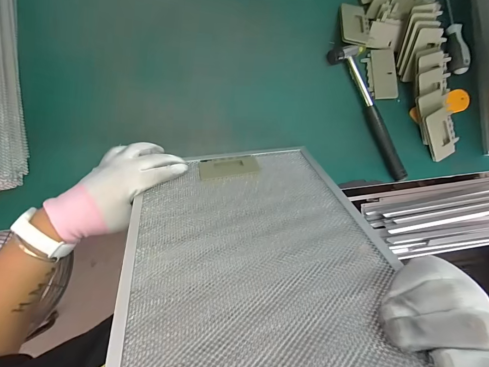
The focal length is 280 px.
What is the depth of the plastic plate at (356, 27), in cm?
47.6
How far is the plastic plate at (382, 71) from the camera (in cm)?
48.6
